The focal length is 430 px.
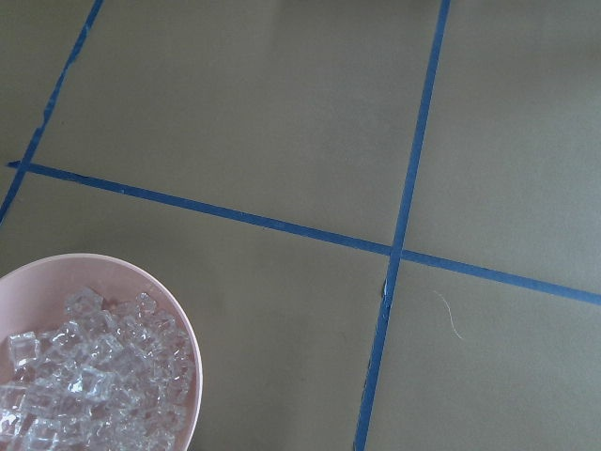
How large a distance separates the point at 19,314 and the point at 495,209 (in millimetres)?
452

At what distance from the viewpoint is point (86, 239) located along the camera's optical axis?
44.0 centimetres

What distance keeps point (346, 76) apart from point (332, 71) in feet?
0.052

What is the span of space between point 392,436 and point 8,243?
0.419m

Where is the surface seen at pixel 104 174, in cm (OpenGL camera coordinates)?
(-20.8, 5.3, -45.9)

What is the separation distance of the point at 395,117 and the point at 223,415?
1.139 feet

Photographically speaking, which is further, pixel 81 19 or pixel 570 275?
pixel 81 19

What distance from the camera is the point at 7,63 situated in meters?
0.496

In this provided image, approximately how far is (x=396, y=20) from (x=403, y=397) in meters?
0.412

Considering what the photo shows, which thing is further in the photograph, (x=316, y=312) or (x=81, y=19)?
(x=81, y=19)

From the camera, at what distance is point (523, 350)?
40.8 centimetres

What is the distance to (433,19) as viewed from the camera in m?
0.506

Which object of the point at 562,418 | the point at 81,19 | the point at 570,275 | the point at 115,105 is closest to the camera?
the point at 562,418

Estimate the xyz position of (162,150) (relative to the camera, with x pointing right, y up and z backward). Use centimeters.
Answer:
(-14.9, 7.8, -46.5)

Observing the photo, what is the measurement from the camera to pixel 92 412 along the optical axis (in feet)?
1.173

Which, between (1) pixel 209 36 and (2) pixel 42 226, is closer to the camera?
(2) pixel 42 226

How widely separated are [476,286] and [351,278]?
0.122 m

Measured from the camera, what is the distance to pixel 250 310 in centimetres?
41.9

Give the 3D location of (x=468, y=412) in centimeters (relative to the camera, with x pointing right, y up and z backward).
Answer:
(15.1, -17.1, -39.4)

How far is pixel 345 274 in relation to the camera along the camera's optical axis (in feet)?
1.404

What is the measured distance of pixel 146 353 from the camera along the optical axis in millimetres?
371

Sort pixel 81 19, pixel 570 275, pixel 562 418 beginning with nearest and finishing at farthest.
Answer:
1. pixel 562 418
2. pixel 570 275
3. pixel 81 19

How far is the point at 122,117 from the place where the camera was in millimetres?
476
